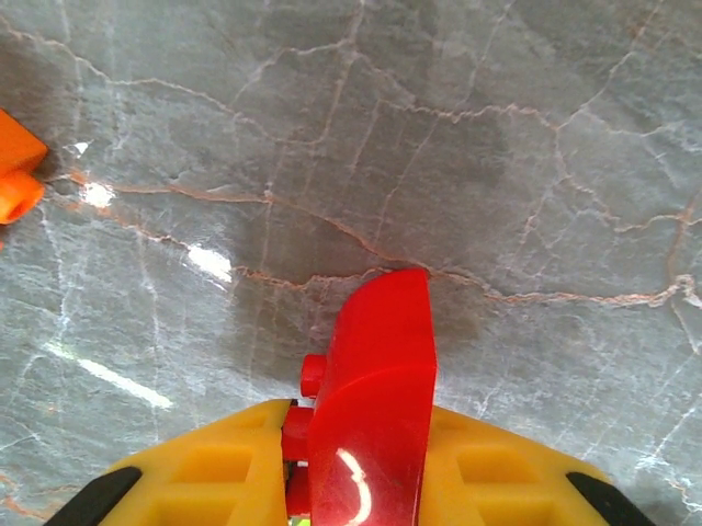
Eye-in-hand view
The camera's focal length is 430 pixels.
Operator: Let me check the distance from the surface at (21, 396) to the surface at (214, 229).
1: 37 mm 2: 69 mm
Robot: 2
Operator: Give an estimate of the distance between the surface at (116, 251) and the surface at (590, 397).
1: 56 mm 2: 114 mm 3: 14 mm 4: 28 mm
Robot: 2
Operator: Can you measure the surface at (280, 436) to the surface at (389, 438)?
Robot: 19 mm
